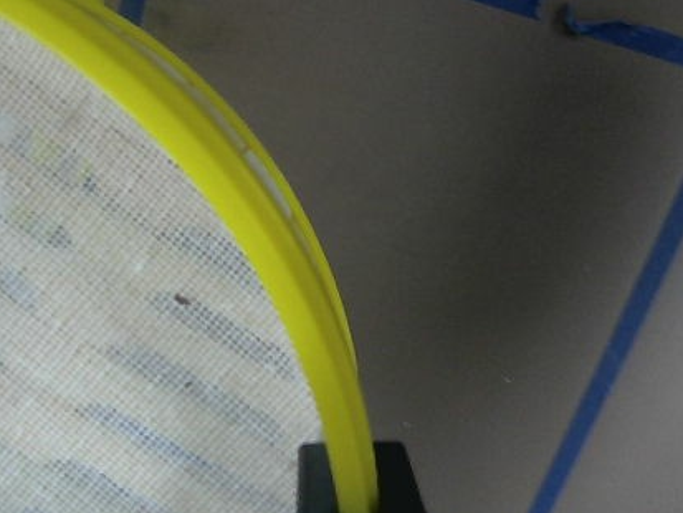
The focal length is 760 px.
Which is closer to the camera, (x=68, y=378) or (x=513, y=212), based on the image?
(x=68, y=378)

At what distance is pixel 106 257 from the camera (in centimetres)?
14.7

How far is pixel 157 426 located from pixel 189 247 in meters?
0.037

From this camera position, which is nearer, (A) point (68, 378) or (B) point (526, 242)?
(A) point (68, 378)

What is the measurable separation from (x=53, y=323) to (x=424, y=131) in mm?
196

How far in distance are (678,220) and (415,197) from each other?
0.351 feet

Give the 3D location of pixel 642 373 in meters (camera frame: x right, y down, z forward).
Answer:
(0.130, 0.050, 0.344)

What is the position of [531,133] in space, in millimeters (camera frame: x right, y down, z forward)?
(76, -50, 310)

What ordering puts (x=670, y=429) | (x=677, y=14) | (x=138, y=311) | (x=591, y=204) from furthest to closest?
(x=670, y=429) → (x=591, y=204) → (x=677, y=14) → (x=138, y=311)

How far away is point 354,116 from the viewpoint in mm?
311

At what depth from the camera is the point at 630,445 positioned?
0.356 metres

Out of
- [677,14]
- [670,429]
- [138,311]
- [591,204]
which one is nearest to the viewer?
[138,311]

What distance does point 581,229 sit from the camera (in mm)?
323

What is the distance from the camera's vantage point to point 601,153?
312mm

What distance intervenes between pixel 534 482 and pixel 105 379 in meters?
0.264

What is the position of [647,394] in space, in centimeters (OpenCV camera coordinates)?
(13.4, 6.0, 34.7)

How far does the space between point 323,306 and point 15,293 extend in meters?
0.066

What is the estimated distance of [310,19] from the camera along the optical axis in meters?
0.298

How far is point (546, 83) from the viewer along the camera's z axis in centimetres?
30.3

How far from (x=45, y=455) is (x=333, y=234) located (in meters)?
0.189

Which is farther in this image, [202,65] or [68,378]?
[202,65]

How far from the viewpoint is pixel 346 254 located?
331 mm

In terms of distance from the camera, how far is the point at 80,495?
15.8 cm
